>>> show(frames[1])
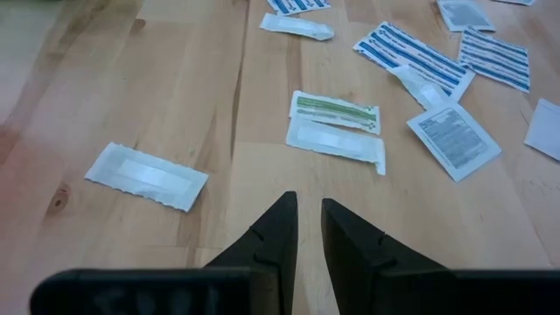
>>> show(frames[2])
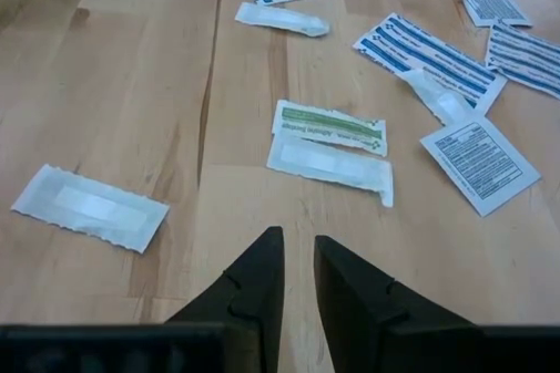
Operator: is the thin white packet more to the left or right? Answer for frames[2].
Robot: left
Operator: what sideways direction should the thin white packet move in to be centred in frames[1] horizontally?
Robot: right
